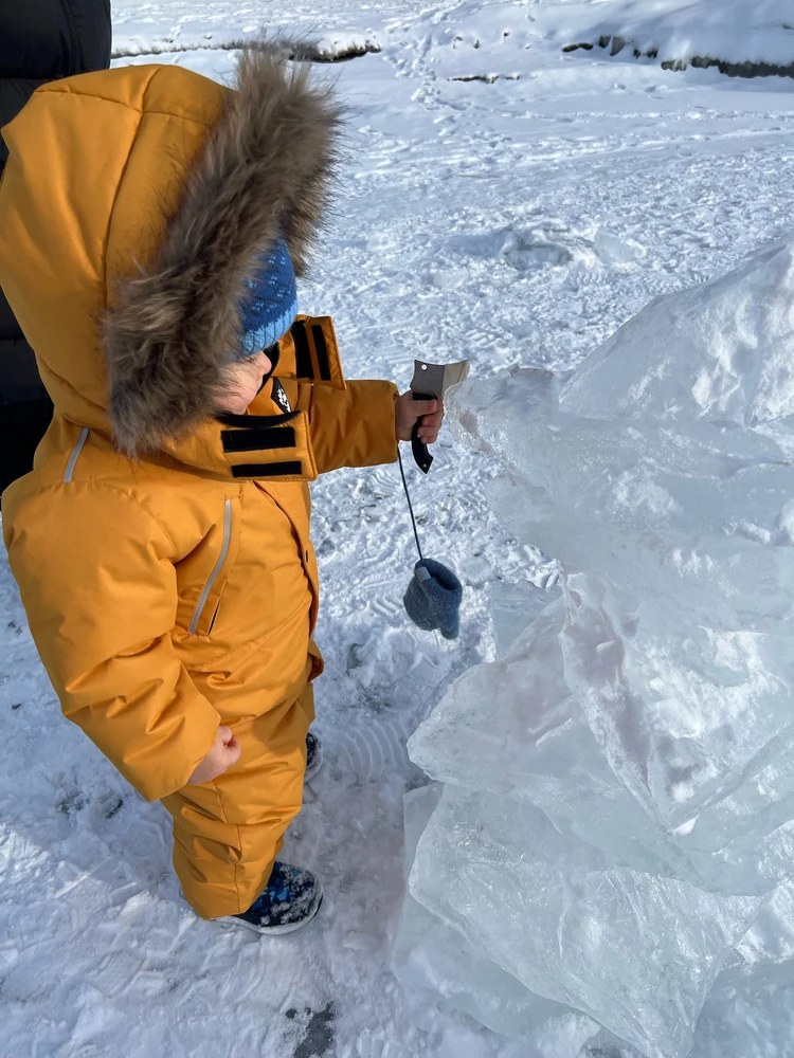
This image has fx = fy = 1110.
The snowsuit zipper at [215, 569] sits 102.2 centimetres from the camera.
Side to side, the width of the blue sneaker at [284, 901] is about 6.1 centimetres.
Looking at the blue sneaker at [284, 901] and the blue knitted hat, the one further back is the blue sneaker.
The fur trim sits 86.5 centimetres from the camera.
